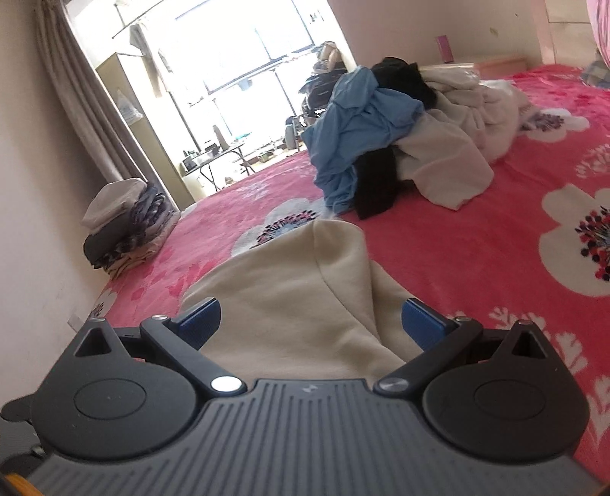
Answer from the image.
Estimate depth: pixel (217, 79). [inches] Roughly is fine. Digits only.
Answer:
115
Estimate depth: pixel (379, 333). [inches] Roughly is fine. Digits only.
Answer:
8
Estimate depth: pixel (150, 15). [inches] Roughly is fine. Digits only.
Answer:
79
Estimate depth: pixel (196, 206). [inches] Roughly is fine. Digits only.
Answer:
35
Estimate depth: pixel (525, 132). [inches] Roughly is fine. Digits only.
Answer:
17
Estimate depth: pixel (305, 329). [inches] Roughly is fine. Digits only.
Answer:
8
